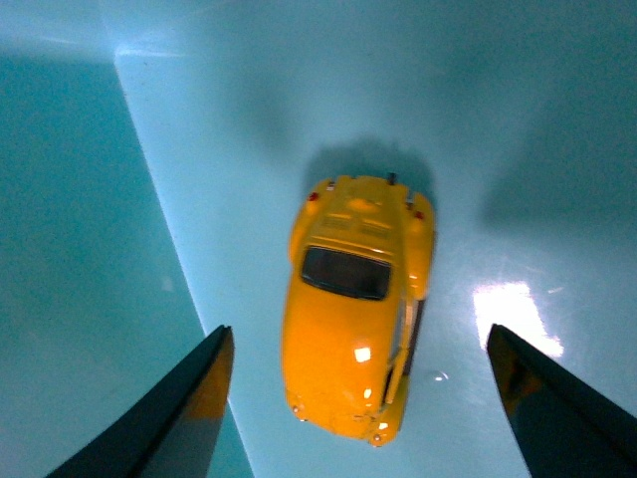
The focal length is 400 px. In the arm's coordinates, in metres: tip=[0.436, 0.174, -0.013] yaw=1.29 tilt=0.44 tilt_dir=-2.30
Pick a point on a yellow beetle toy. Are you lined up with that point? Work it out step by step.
Yellow beetle toy: pixel (356, 304)
Going straight down, the gripper lands at: (365, 309)
Gap right in the picture ~ -0.003 m
Gap up in the picture ~ 0.000 m
Picture right, in the arm's axes = (cos(yaw), sin(yaw)) = (cos(1.29), sin(1.29)) = (0.277, 0.961)
Picture up, in the arm's axes = (-sin(yaw), cos(yaw)) = (-0.961, 0.277)
Move = gap right * picture right + gap up * picture up = -0.003 * (0.277, 0.961) + 0.000 * (-0.961, 0.277) = (-0.001, -0.003) m
New position = tip + move = (0.436, 0.174) + (-0.001, -0.003) = (0.435, 0.171) m
Length of the move = sqrt((-0.001)**2 + (-0.003)**2) = 0.003 m
Lined up (within 0.02 m)? 0.003 < 0.02, so yes
